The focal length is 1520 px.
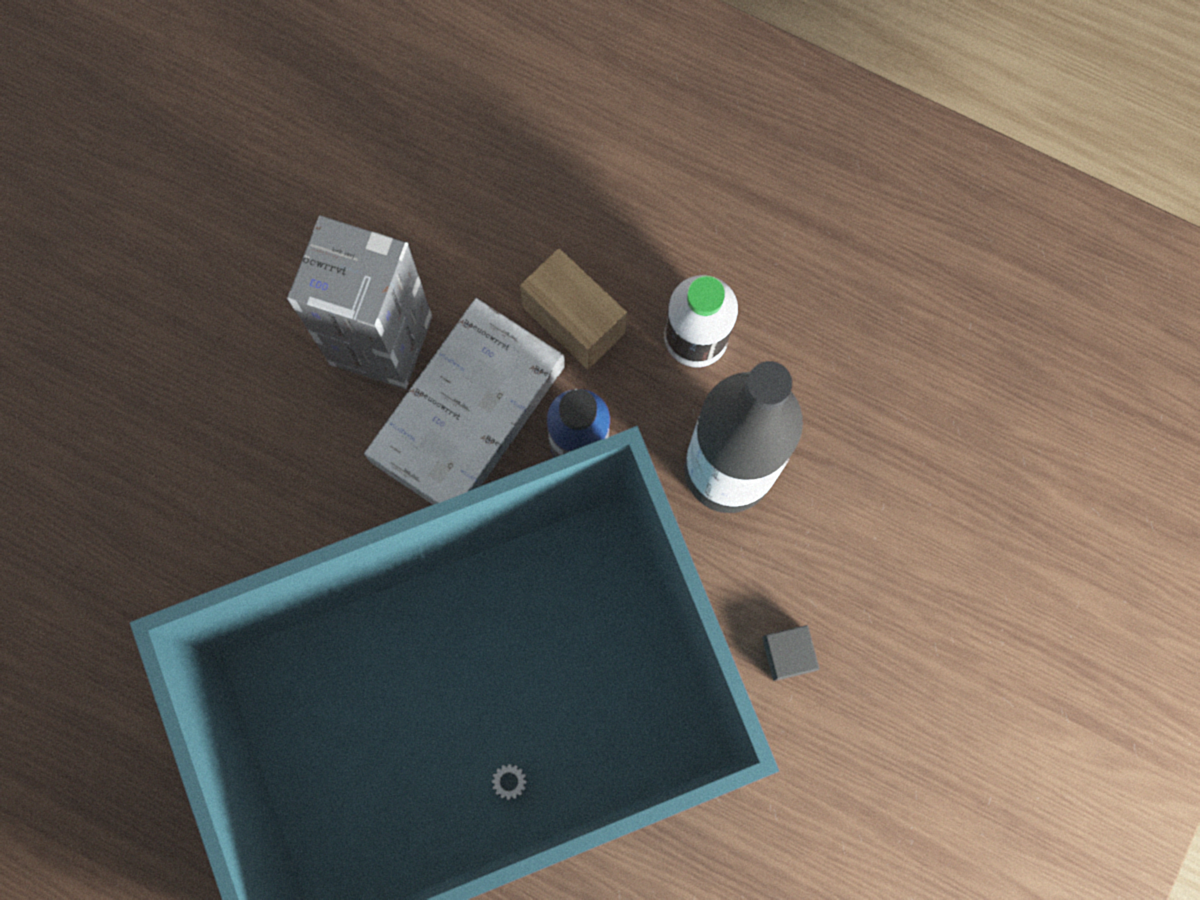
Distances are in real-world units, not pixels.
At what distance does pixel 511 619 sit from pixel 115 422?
1.256 feet

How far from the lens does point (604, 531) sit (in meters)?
1.289

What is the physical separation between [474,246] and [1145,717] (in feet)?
2.292

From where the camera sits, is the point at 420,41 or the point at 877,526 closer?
the point at 877,526

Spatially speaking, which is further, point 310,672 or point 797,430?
point 310,672

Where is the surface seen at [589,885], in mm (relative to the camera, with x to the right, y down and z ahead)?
(-9, 354, 1232)

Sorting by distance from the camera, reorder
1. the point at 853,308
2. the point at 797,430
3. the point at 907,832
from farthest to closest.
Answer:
the point at 853,308, the point at 907,832, the point at 797,430

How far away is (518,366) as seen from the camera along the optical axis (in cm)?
128.0

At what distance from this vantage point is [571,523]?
129.0 centimetres

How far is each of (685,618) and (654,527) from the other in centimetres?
8.1

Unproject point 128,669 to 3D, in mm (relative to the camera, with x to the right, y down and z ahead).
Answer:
(-393, 183, 1264)

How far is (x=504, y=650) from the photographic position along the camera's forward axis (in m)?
1.268

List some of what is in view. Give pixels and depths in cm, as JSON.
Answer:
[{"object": "block", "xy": [790, 653], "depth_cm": 124.6}, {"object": "bottle", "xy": [743, 438], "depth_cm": 108.3}]

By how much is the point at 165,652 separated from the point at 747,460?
1.437 feet

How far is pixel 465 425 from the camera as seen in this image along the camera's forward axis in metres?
1.269

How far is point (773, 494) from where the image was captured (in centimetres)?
130.0

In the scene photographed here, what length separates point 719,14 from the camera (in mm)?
1391

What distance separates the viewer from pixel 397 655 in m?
1.266
